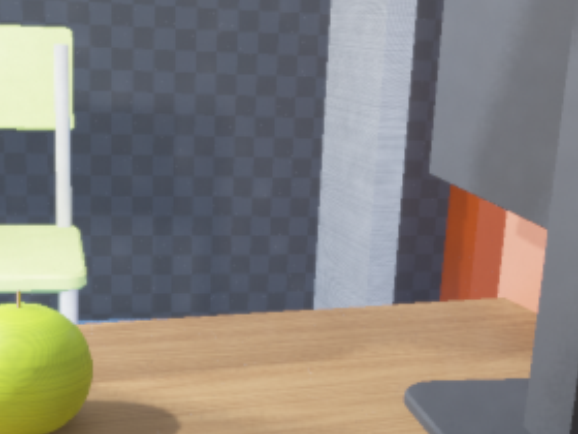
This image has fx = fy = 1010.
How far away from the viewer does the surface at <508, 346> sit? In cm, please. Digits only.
78
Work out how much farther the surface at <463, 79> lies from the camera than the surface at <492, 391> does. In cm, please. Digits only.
12
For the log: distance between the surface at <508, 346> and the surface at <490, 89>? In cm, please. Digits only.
20
